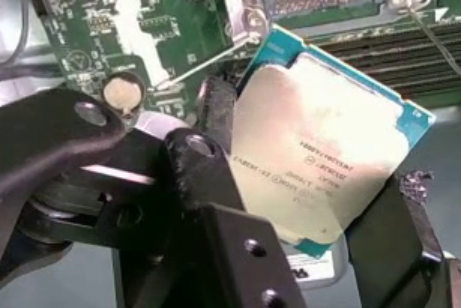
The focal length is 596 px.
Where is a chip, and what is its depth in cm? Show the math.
Position in the image: (332, 154)
Edges: (236, 102), (379, 190)
Apparent span = √((379 - 236)² + (190 - 102)²) = 168 px
Physical span ≈ 4.1 cm
Distance from the camera = focal length × physical span / apparent span = 596 × 4.1 / 168 = 14.5 cm
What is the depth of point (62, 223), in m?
0.11
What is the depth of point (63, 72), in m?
0.32
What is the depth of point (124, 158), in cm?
10.9
